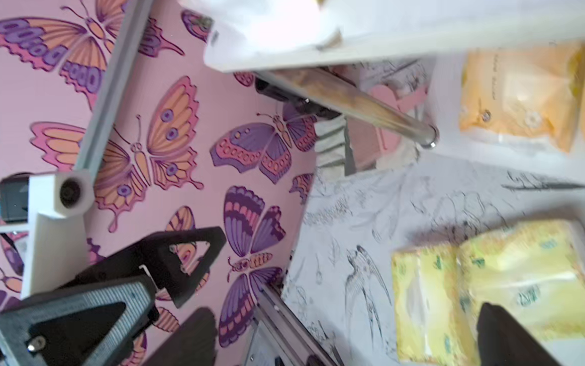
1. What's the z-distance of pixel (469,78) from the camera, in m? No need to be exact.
0.33 meters
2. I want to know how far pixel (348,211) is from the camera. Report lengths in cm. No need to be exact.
63 centimeters
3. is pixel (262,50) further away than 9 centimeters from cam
yes
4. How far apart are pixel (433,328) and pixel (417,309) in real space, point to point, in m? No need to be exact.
0.03 meters
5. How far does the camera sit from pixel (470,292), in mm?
368 millimeters
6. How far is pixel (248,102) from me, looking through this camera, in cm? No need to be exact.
71 centimeters
